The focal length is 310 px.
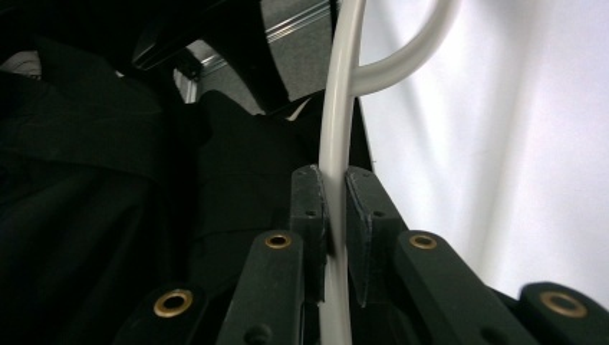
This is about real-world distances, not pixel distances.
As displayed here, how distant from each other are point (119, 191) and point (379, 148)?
211 mm

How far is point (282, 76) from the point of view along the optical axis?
134.3 cm

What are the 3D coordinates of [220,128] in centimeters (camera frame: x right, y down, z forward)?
(-9.6, -5.0, 35.8)

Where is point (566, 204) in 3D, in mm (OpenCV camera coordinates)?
(148, 18, 175)

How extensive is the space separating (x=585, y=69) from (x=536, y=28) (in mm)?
47

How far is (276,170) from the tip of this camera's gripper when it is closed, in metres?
0.21

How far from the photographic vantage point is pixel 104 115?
0.28m

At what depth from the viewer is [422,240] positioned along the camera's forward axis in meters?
0.07

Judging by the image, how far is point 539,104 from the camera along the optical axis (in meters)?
0.20

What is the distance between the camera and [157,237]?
10.57 inches

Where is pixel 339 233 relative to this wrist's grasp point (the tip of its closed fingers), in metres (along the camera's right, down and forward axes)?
(0.003, 0.014, -0.008)

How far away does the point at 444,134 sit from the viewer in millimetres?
222

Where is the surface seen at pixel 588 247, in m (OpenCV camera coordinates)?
(0.150, 0.040, 0.163)

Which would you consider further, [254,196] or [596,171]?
[254,196]

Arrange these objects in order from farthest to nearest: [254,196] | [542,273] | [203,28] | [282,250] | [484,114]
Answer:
[203,28]
[254,196]
[484,114]
[542,273]
[282,250]

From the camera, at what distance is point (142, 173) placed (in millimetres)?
268

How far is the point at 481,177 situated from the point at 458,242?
45mm

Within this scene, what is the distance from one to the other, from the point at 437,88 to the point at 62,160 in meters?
0.29

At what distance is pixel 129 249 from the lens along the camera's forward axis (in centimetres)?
24.5

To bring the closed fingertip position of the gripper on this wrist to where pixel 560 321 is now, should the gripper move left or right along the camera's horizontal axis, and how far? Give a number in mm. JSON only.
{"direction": "right", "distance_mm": 34}

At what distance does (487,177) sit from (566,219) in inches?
1.77

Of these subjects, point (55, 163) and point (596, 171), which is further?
point (55, 163)

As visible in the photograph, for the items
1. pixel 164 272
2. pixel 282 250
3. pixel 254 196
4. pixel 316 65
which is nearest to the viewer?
pixel 282 250

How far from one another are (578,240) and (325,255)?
0.541 ft

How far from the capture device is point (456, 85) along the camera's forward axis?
23.3cm

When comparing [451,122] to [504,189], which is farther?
[451,122]

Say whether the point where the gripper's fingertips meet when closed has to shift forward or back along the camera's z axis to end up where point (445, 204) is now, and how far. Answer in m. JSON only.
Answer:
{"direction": "forward", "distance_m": 0.090}
